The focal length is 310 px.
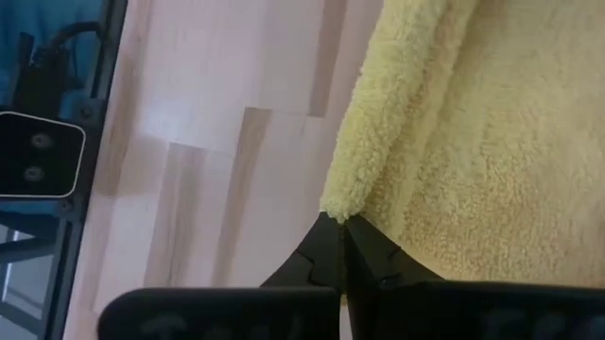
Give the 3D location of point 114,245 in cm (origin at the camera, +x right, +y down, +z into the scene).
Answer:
(-11.4, 4.5, 18.5)

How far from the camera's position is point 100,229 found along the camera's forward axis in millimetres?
189

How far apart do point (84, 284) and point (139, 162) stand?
0.287 feet

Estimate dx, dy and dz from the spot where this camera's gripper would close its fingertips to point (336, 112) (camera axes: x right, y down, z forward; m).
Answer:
(0.005, -0.046, 0.035)

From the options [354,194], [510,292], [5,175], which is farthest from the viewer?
[5,175]

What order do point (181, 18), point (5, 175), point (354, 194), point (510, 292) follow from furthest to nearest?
point (181, 18) → point (5, 175) → point (354, 194) → point (510, 292)

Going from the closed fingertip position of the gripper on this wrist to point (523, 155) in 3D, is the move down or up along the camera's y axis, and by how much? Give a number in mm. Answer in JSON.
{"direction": "up", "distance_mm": 24}

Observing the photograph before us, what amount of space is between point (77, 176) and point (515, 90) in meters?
0.220

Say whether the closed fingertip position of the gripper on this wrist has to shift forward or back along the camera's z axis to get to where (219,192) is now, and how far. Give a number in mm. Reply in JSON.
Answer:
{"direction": "forward", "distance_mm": 53}

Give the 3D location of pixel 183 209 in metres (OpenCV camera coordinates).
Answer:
(-0.066, 0.021, 0.169)

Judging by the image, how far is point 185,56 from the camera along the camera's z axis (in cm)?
17.3

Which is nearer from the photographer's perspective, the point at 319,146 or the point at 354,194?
the point at 354,194

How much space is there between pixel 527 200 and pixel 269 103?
0.383 feet

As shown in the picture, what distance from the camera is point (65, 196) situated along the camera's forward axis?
17.3 cm

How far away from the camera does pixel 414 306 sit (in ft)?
0.154

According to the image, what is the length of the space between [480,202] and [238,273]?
4.55 inches

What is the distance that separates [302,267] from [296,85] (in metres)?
0.106

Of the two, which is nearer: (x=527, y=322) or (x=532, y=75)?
(x=527, y=322)

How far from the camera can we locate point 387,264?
67 millimetres

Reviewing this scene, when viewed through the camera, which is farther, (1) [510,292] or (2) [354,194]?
(2) [354,194]

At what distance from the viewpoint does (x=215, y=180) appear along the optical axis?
0.164 metres

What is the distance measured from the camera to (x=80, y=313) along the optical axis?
0.191 meters

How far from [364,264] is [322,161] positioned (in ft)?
0.262

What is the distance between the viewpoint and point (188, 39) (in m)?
0.173

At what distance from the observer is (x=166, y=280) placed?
0.561 feet

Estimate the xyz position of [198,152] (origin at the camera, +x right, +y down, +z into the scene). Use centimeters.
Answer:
(-5.8, -1.0, 16.8)

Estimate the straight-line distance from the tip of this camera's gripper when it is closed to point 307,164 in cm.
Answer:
4.5
